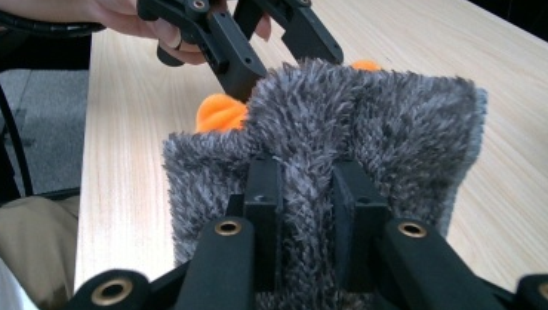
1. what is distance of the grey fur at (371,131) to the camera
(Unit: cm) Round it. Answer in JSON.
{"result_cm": 9}
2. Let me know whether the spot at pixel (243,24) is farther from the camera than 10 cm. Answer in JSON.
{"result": true}
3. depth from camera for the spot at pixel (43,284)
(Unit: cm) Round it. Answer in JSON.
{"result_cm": 27}
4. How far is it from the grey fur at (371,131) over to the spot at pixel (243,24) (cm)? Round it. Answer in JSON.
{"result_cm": 15}
